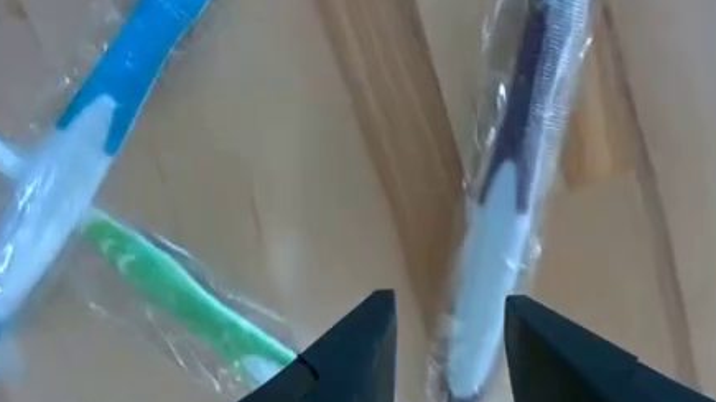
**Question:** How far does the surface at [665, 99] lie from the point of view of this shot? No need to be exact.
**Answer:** The camera is 13 cm from the surface at [665, 99].

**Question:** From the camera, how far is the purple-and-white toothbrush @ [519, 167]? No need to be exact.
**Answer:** That's 13 cm.

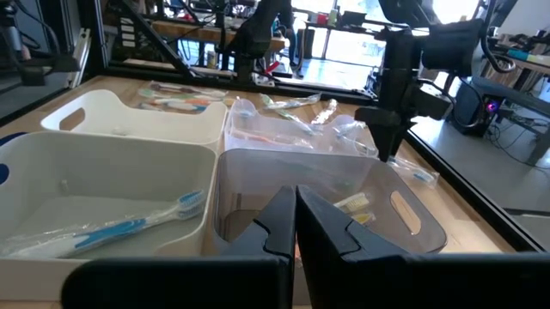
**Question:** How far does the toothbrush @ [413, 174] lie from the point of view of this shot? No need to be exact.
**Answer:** The camera is 47 cm from the toothbrush @ [413, 174].

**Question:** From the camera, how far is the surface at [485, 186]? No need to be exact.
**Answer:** That's 214 cm.

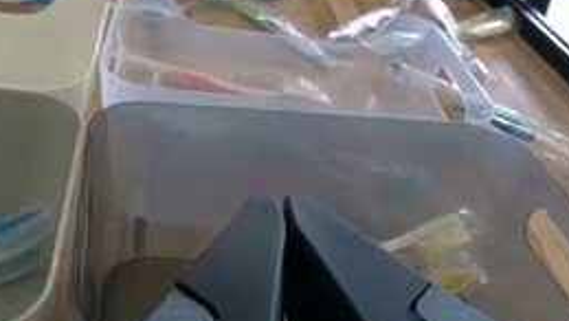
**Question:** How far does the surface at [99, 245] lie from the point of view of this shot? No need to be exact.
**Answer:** The camera is 31 cm from the surface at [99, 245].

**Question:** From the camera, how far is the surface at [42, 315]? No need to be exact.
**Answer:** That's 20 cm.

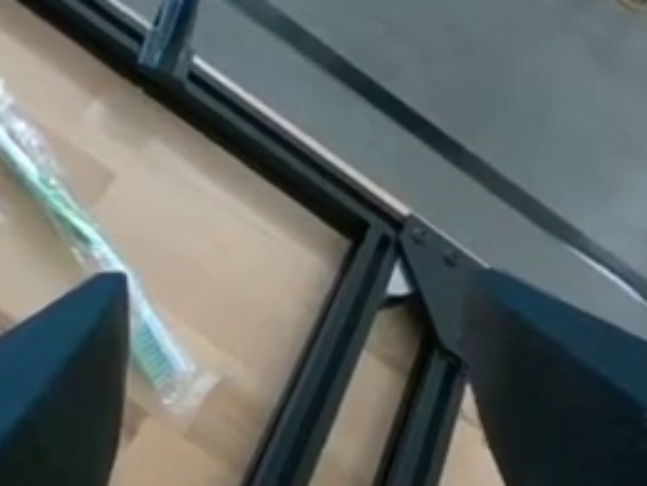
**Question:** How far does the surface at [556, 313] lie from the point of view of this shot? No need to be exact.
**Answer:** The camera is 9 cm from the surface at [556, 313].

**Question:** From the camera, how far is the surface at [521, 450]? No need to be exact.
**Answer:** That's 9 cm.

